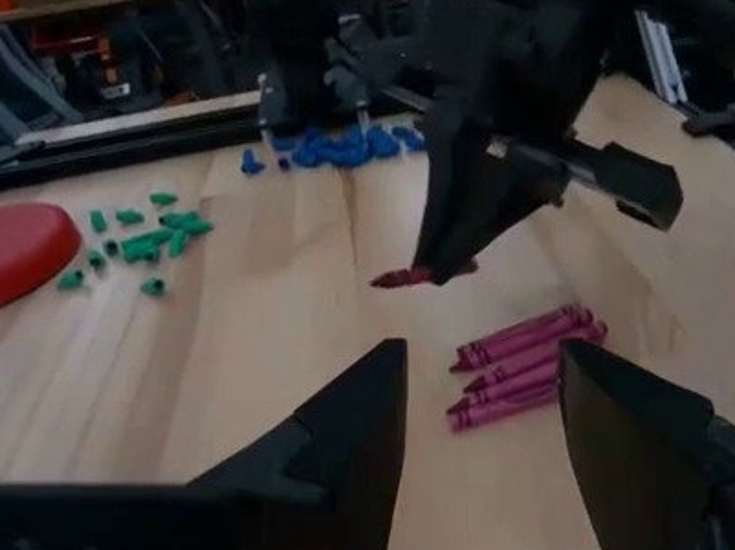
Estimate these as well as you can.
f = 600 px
How far to go forward till I'm level with the thin magenta-pink wax crayon @ (470, 417)? In centimeters, please. A rough figure will do. Format: JSON

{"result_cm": 16}

